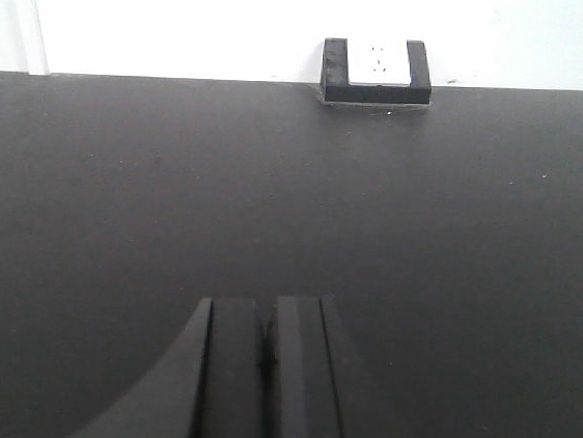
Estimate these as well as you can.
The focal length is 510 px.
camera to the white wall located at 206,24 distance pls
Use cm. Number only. 74.3
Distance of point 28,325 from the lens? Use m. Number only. 0.319
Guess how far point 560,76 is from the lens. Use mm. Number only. 800
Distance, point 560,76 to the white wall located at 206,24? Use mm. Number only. 542
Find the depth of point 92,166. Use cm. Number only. 51.5
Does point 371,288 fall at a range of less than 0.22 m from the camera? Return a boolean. false
